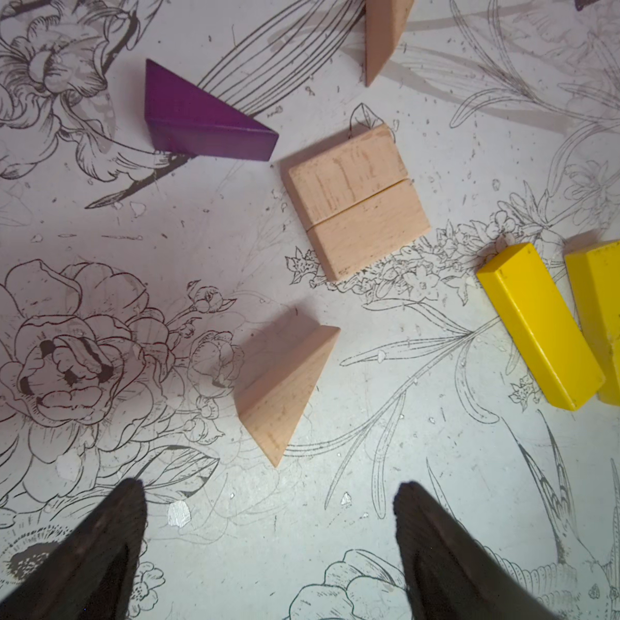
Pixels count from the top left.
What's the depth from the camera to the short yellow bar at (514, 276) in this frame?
194 mm
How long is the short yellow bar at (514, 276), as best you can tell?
95 mm
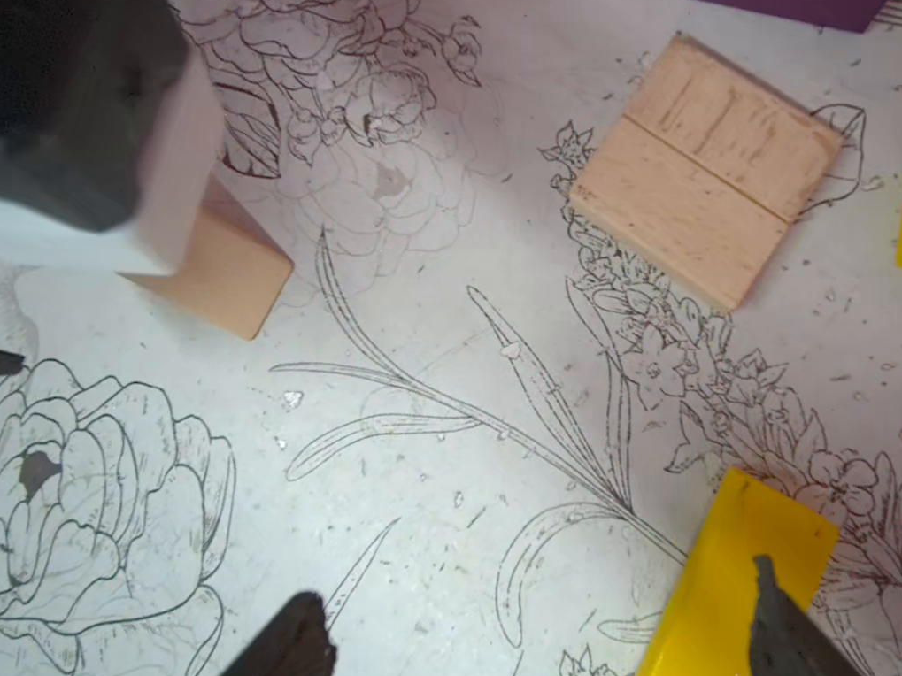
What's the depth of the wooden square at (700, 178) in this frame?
179 mm
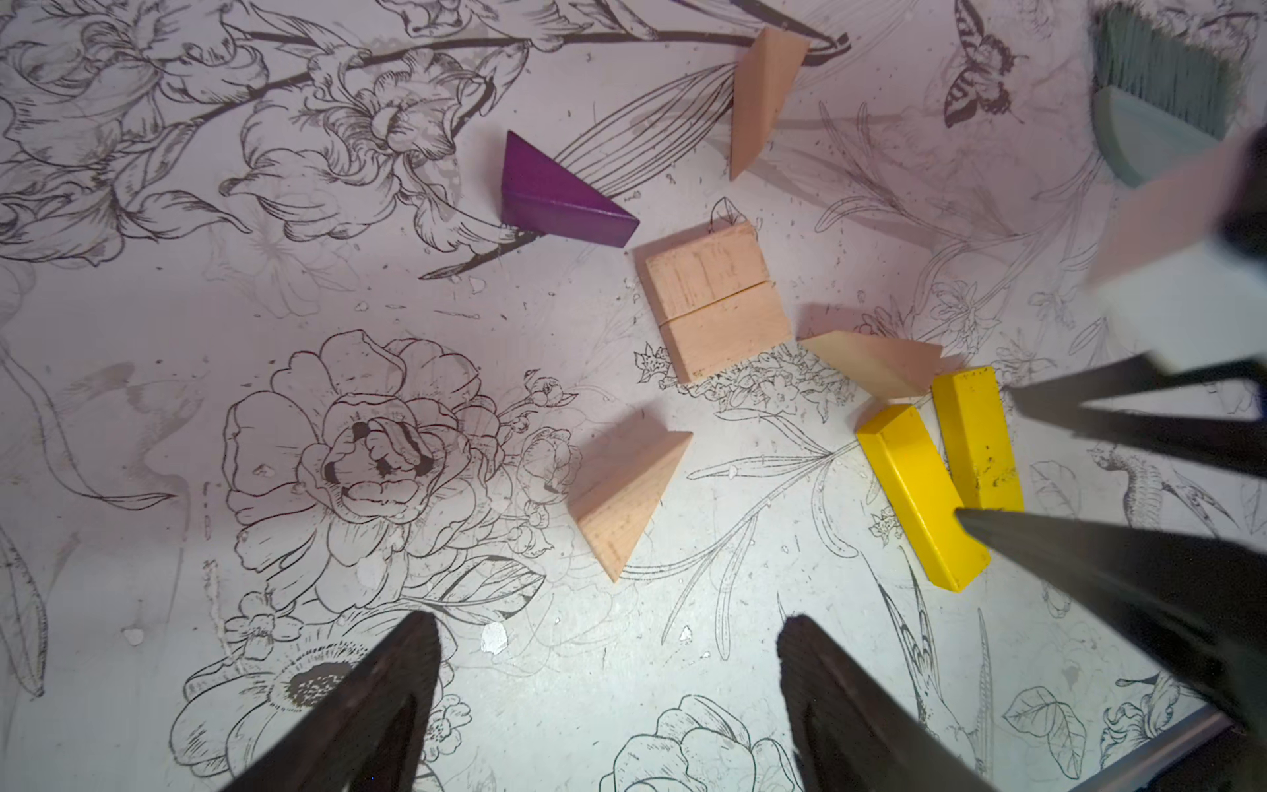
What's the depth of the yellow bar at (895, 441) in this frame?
230 mm
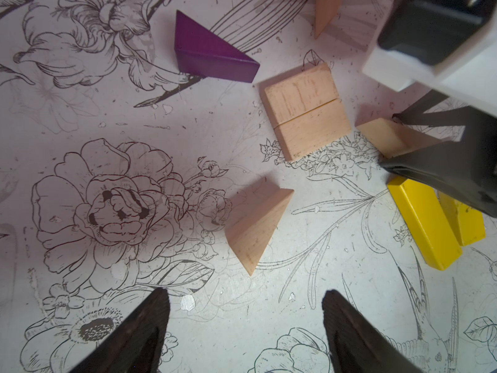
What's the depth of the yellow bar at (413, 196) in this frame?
190 mm
